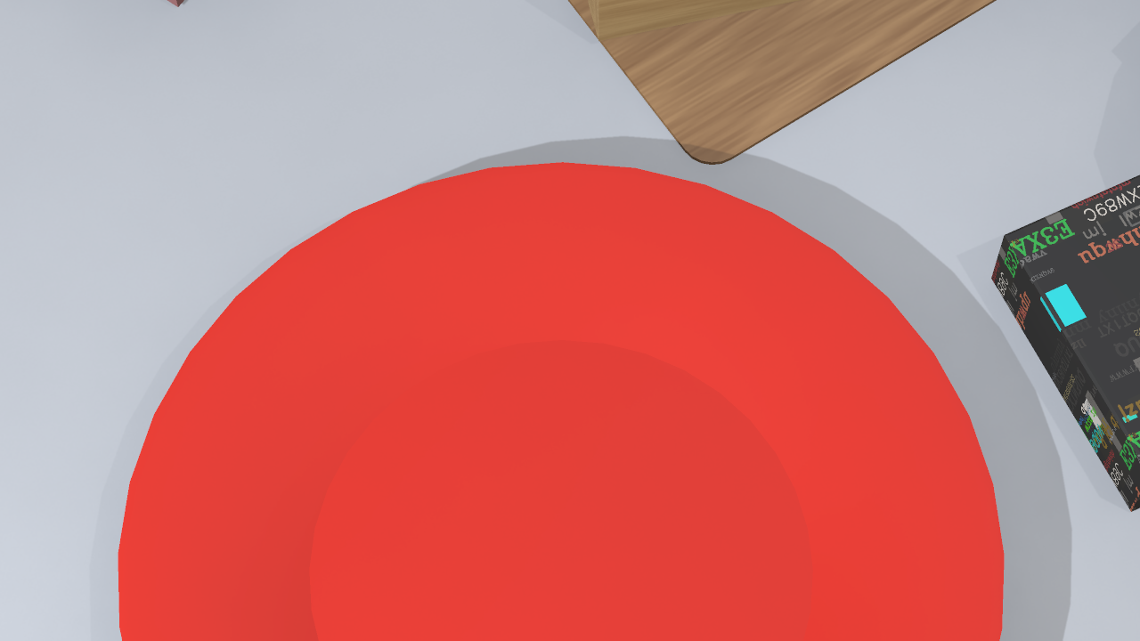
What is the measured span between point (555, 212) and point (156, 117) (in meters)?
0.129

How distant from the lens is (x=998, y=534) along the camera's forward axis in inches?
32.23

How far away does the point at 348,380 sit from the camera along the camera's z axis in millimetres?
847

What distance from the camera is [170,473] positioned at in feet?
2.718

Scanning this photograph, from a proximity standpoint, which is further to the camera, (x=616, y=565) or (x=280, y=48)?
(x=280, y=48)

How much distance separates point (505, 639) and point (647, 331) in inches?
4.03

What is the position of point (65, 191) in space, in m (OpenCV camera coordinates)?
(-0.152, -0.039, 0.882)

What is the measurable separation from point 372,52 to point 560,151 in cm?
6.8

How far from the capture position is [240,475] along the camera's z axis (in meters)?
0.832

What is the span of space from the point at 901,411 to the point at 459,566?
13.4 cm

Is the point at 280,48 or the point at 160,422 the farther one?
the point at 280,48

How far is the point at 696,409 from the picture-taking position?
84.8 cm

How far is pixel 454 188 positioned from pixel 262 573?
0.424ft

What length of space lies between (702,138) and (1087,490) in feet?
0.517

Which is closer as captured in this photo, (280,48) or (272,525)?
(272,525)

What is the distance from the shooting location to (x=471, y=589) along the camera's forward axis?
2.706 ft

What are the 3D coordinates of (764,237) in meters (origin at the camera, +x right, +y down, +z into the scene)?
(0.057, -0.024, 0.858)

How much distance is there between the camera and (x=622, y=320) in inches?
33.74

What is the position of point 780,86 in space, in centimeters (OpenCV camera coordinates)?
(6.4, -7.2, 89.5)

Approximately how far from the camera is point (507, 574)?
0.827 meters

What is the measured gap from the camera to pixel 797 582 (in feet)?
2.708
